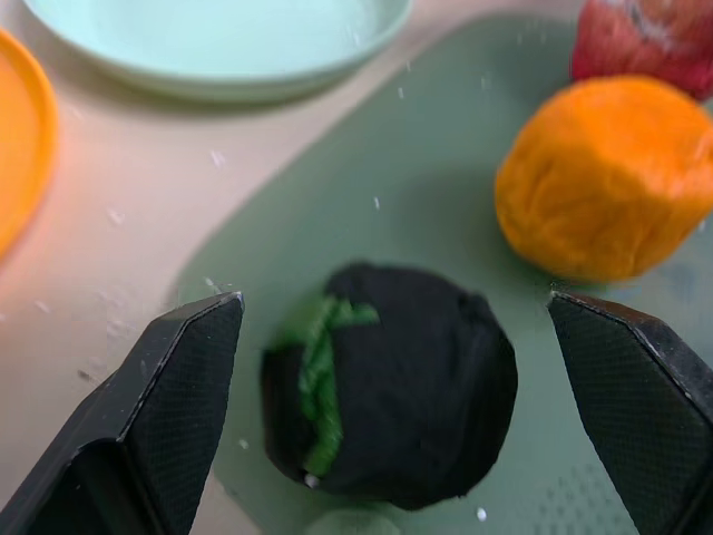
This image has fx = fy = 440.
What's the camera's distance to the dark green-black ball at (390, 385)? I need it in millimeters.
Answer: 89
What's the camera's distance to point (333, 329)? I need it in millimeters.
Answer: 94
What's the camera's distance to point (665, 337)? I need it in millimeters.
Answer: 71
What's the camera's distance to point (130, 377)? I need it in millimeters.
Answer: 64
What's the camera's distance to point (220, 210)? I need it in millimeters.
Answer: 168
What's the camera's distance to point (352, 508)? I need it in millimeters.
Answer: 114
